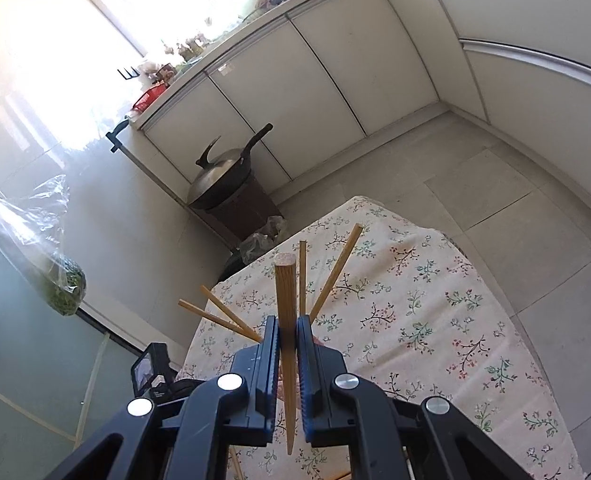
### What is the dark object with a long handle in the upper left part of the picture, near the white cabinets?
It is a black pan with a lid on it.

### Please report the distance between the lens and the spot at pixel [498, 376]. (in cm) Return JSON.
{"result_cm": 24.3}

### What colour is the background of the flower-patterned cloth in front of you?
White or cream

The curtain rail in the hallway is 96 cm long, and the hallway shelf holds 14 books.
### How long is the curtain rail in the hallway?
The curtain rail in the hallway is 96 cm long.

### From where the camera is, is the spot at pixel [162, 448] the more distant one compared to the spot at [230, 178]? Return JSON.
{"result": false}

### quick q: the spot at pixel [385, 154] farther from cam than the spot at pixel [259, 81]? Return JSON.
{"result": true}

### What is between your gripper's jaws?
A wooden stick

